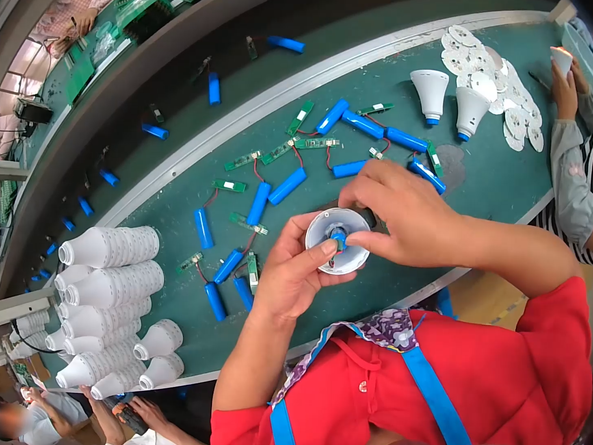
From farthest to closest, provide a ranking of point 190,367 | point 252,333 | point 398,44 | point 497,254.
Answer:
point 190,367
point 398,44
point 252,333
point 497,254

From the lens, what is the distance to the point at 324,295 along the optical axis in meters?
0.377

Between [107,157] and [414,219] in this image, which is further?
[107,157]

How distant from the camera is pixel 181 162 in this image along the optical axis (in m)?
0.401

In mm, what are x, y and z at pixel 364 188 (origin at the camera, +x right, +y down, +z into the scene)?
(56, -28, 200)

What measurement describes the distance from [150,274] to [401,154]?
0.465 m

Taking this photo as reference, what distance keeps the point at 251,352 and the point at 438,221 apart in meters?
0.227

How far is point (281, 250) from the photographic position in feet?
0.846

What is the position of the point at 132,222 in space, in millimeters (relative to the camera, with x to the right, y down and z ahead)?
(-325, -3, 422)

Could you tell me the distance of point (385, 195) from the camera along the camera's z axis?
0.628 ft

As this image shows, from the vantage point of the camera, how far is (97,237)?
10.54 inches

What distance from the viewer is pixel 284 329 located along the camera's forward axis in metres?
0.250

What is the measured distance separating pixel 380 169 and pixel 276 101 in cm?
24.3

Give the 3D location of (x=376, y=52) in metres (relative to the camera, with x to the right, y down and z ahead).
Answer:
(0.149, -0.294, 0.344)

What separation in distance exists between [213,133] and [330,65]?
0.762ft

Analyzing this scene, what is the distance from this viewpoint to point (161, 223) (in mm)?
410

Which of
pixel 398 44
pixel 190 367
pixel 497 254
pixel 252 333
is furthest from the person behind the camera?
pixel 190 367

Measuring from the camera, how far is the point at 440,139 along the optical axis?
344 mm

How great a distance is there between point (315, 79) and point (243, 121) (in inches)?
5.47

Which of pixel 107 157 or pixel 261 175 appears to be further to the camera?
pixel 107 157

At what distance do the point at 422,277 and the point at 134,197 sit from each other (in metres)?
0.544

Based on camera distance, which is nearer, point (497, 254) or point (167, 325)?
point (497, 254)

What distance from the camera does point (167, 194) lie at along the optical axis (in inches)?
16.04
